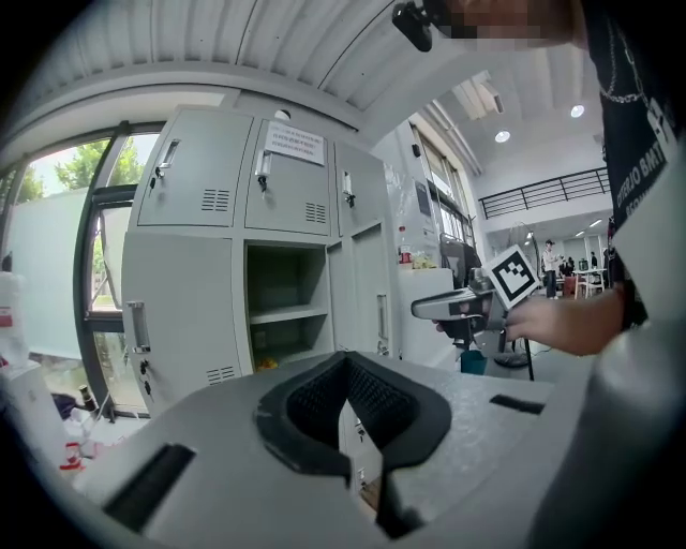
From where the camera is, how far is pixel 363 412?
78 millimetres

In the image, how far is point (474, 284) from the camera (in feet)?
0.733

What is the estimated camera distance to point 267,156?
41.5 cm

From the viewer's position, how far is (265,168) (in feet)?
1.350

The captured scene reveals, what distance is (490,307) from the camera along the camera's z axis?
0.182 metres

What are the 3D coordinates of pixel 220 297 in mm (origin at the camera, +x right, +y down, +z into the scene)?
(-297, 57, 332)

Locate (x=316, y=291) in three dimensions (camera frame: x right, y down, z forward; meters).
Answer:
(-0.109, 0.069, 0.635)

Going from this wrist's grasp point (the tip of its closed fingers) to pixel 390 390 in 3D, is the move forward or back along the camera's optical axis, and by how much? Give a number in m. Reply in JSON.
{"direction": "back", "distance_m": 0.048}

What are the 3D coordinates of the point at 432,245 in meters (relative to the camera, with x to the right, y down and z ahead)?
(1.077, -0.353, 1.820)

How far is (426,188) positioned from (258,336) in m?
2.453

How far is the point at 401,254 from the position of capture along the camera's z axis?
779 millimetres

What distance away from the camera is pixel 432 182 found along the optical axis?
105.68 inches

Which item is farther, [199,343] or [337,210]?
[337,210]

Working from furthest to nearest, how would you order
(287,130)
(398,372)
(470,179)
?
(470,179) > (287,130) > (398,372)

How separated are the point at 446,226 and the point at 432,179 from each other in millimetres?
1002

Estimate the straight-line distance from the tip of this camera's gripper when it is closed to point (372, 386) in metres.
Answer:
0.038

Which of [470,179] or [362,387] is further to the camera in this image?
[470,179]

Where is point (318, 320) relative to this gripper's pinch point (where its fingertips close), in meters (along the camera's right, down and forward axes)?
(-0.107, 0.129, 0.508)

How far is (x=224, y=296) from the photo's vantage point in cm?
33.9

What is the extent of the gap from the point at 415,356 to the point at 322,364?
732mm

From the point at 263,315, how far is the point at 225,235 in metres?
0.241

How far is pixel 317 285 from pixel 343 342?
0.785 feet

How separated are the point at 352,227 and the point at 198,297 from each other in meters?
0.503

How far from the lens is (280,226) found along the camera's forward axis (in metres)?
0.433

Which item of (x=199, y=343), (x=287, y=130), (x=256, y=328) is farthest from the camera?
(x=256, y=328)

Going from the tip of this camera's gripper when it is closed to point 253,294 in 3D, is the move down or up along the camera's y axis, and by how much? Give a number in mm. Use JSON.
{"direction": "down", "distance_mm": 42}

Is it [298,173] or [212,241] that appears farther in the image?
[298,173]
